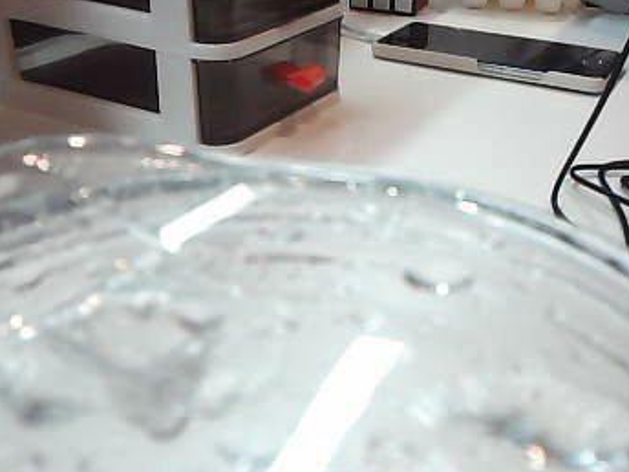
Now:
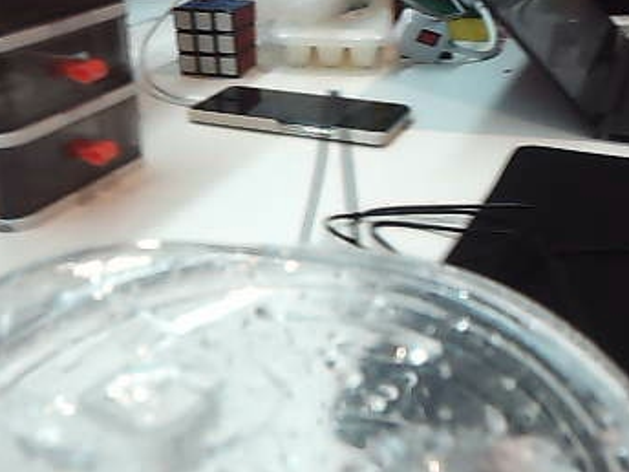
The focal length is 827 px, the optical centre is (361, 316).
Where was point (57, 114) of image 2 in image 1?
[271, 27]
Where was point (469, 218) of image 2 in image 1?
out of view
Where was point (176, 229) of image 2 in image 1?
[393, 169]
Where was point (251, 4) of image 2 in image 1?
out of view
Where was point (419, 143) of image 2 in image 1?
out of view
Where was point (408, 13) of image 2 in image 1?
out of view
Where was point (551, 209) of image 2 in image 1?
out of view
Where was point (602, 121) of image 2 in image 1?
out of view
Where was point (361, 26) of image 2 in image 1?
out of view
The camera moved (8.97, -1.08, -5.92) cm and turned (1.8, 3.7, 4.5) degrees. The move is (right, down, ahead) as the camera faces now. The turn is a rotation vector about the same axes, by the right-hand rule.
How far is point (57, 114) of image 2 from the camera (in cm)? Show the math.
In image 1: (271, 27)
Lens distortion: small
With the camera's turn undone = (271, 27) rotated by (-1.8, -3.7, -4.5) degrees = (196, 63)
Disparity in x = 196 - 57 = 139 px
Pixels from centre = 196 - 361 = -165 px
Depth = (focal length × move right - pixels from centre × move ahead) / disparity = (827 × 8.97 - (-165) × (-5.92)) / 139 = (7418.19 - 976.8) / 139 = 6441.39 / 139 = 46.3 cm
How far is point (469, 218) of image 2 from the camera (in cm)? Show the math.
In image 1: out of view, so can't triangulate
Depth by eye ≈ 49.4 cm
